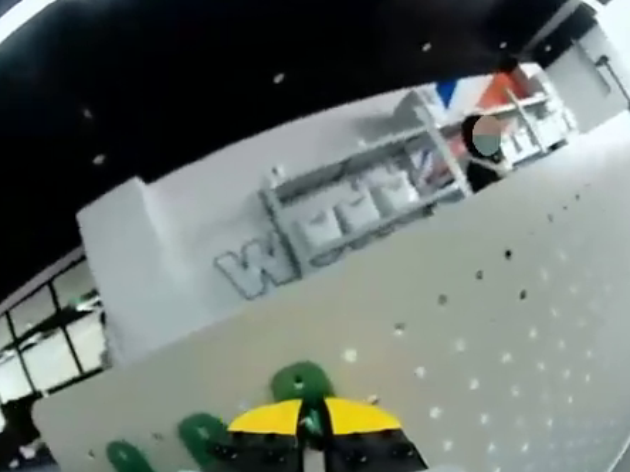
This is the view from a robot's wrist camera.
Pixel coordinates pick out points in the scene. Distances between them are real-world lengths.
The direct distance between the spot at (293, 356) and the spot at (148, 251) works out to 2.50 m.
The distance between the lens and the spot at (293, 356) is 0.12 m.
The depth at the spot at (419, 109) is 2.35 m.
